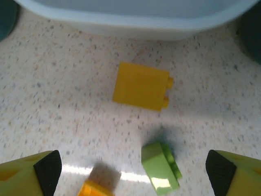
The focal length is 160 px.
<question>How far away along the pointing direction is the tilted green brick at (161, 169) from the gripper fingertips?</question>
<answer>1.9 cm</answer>
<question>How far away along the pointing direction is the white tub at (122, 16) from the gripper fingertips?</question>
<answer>2.8 cm</answer>
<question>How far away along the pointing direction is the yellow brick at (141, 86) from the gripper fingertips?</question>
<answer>4.5 cm</answer>
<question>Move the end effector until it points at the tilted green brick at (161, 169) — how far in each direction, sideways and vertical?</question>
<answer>right: 2.2 cm, then down: 3.2 cm</answer>
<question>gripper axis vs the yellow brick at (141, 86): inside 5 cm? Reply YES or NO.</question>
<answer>YES</answer>
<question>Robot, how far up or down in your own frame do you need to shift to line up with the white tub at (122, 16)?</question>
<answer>up: 7.4 cm</answer>
